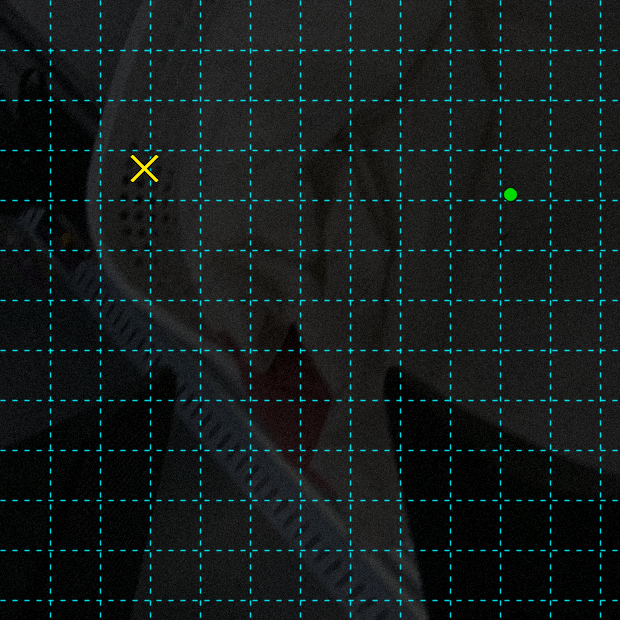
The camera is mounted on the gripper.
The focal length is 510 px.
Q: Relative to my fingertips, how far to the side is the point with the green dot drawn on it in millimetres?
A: 76 mm right
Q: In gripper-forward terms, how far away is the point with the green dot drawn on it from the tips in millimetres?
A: about 54 mm
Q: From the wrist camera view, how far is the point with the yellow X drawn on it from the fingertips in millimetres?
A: about 254 mm
